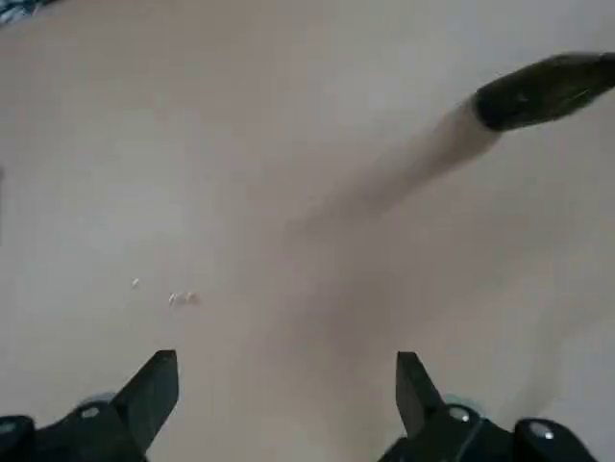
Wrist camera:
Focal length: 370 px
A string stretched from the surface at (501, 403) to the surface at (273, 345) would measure 45.5 cm.
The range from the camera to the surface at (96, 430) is 8.9 cm.
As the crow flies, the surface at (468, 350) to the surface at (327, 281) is 29.9 cm.
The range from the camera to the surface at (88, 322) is 56.0 cm.
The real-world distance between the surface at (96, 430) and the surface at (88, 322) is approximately 55.6 cm.
